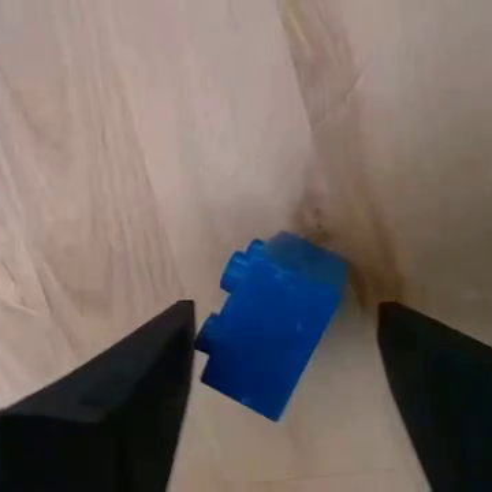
Question: How far must I translate sideways so my jaws align with the blue block @ (280, 346) (inches)?
Answer: left: 0.1

Question: What's the range from the camera to the blue block @ (280, 346) (inches)? Digits only.
Answer: 3.7

